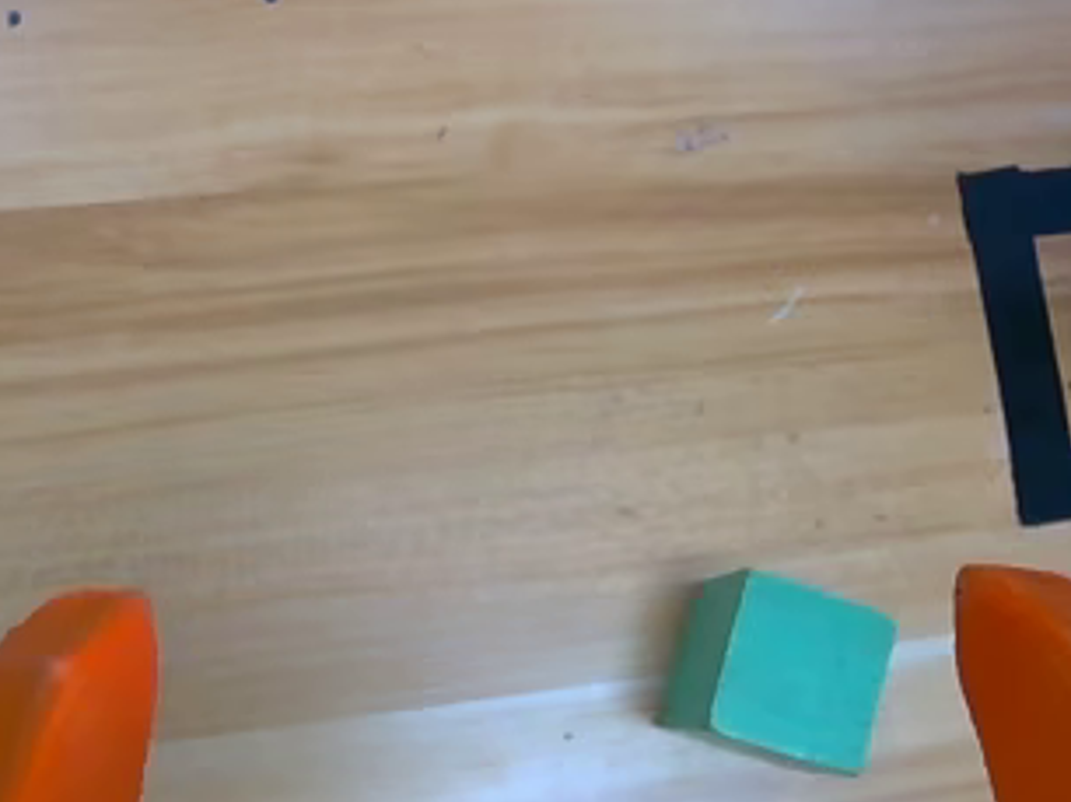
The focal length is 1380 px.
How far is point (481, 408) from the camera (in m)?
0.365
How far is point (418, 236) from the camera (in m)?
0.368
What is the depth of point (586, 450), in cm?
36.8
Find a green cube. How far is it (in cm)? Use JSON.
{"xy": [775, 670], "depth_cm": 32.6}
